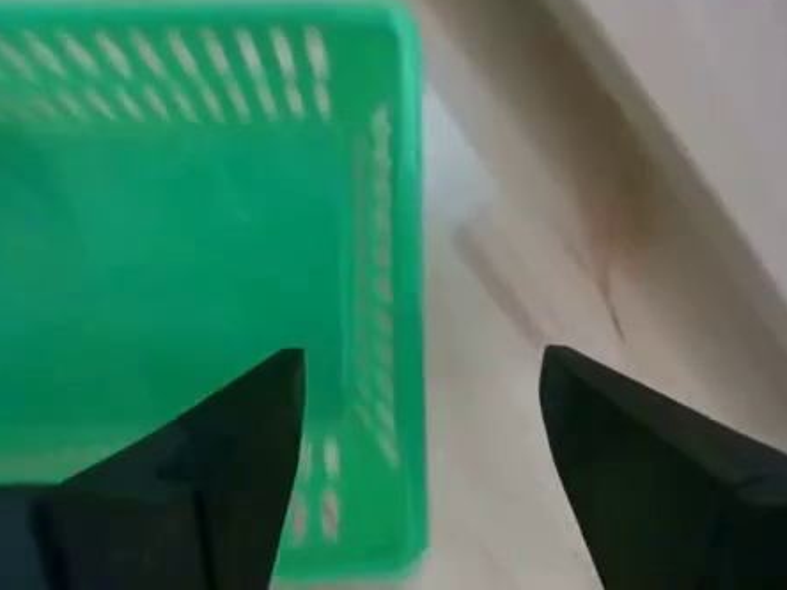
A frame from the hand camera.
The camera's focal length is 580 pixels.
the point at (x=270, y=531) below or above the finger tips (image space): Below.
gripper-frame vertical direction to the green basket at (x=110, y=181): Up.
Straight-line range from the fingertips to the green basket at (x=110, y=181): 11.1 cm.
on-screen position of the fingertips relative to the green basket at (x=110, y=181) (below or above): Below.
